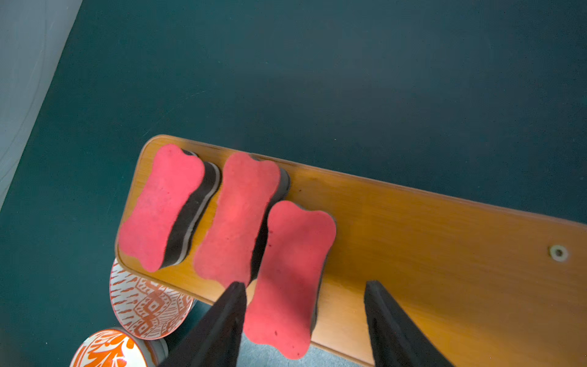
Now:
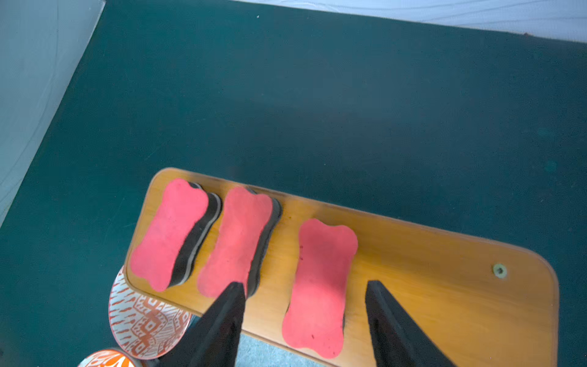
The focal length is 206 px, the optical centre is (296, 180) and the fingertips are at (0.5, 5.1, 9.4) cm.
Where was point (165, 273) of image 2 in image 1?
[157, 252]
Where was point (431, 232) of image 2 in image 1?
[469, 206]
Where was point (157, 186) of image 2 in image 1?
[148, 155]
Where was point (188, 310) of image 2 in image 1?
[187, 292]
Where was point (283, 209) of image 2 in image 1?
[293, 180]
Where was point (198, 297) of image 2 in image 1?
[196, 279]
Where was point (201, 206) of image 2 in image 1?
[196, 175]
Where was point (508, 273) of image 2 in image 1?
[570, 256]
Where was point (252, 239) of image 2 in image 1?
[256, 213]
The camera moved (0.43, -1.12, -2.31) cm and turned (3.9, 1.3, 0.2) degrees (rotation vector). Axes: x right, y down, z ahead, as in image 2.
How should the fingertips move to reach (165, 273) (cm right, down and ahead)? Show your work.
Same point in image 1: (157, 252)
Lens distortion: small
Without the rotation = (157, 252) rotated by (-3.9, -1.3, -0.2) degrees = (146, 270)
Parallax in x = 146 − 165 = -19 px
Pixels from centre = 146 − 296 = -150 px
Depth = (focal length × move right − pixels from centre × move ahead) / parallax = (206 × 0.43 − (-150) × (-2.31)) / (-19) = (88.58 − 346.5) / (-19) = -257.92 / (-19) = 13.6 cm
Right of the camera ≈ -8.7 cm
Down from the camera ≈ 5.7 cm
Offset = (right, down, depth) − fingertips = (-8.7, 5.7, 13.6) − (0.5, 5.1, 9.4) = (-9.2, 0.6, 4.2) cm
Would the fingertips close on that exact spot? no
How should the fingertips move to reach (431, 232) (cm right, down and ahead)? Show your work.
Same point in image 1: (469, 206)
Lens distortion: small
Without the rotation = (469, 206) rotated by (-3.9, -1.3, -0.2) degrees = (463, 219)
Parallax in x = 463 − 431 = 32 px
Pixels from centre = 463 − 296 = 167 px
Depth = (focal length × move right − pixels from centre × move ahead) / parallax = (206 × 0.43 − 167 × (-2.31)) / 32 = (88.58 − (-385.77)) / 32 = 474.35 / 32 = 14.8 cm
Right of the camera ≈ 9.7 cm
Down from the camera ≈ 3.5 cm
Offset = (right, down, depth) − fingertips = (9.7, 3.5, 14.8) − (0.5, 5.1, 9.4) = (9.2, -1.6, 5.4) cm
Would the fingertips close on that exact spot? no
